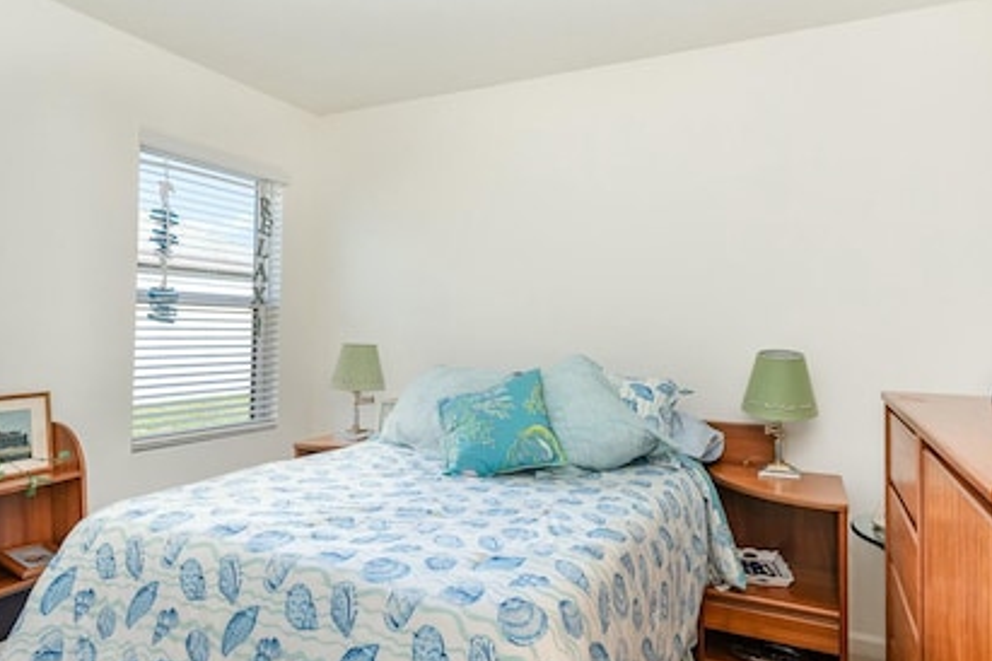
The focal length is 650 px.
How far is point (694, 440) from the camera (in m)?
2.508
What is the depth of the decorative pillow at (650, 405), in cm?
248.8
